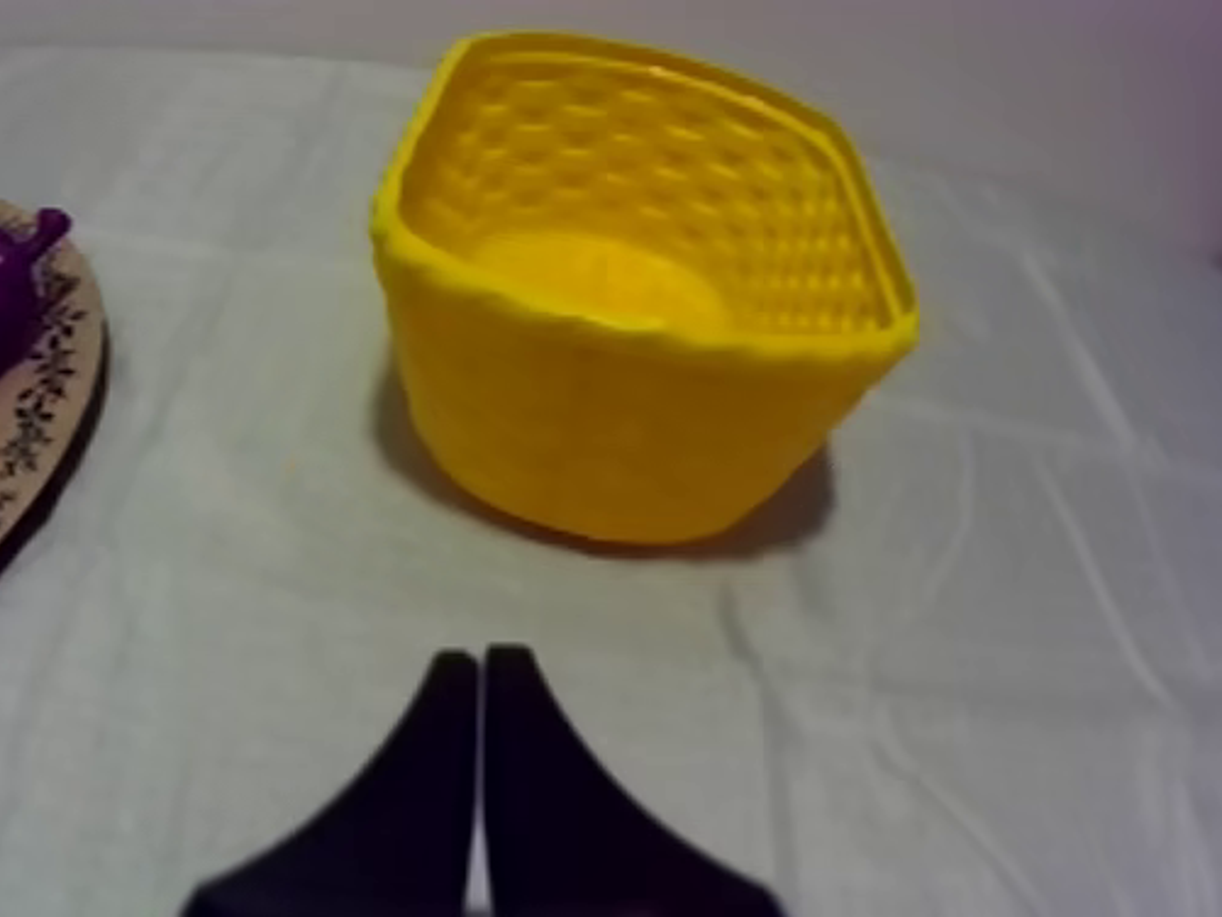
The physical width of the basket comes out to 16 centimeters.
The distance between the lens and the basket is 27 centimeters.
